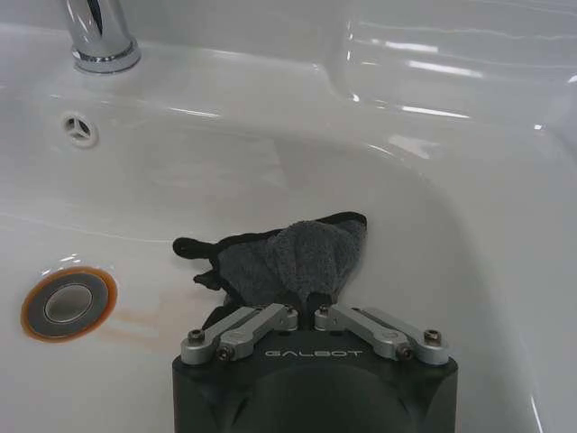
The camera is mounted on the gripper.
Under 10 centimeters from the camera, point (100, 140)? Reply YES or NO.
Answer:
NO
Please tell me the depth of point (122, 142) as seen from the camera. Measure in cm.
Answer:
Somewhere near 27.2 centimeters.
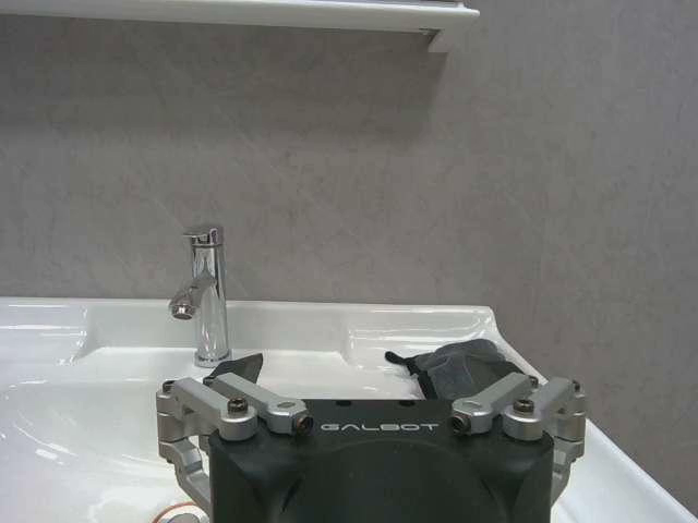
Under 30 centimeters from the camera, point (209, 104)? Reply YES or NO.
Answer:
NO
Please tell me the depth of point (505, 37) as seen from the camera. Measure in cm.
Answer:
Somewhere near 58.5 centimeters.
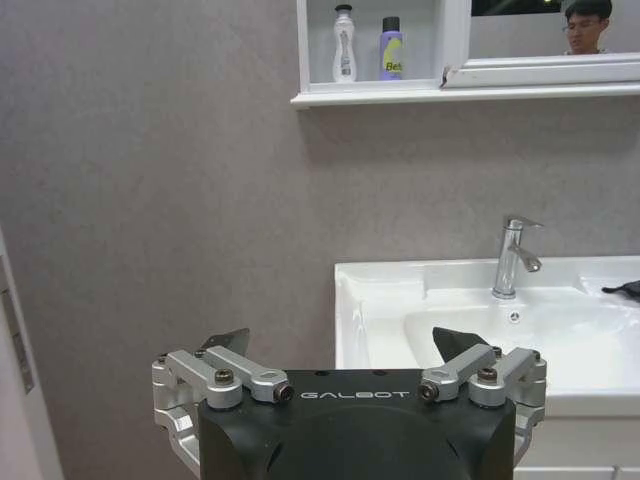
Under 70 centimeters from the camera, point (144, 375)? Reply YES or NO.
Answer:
NO
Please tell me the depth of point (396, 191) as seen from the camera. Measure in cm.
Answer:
Somewhere near 92.1 centimeters.
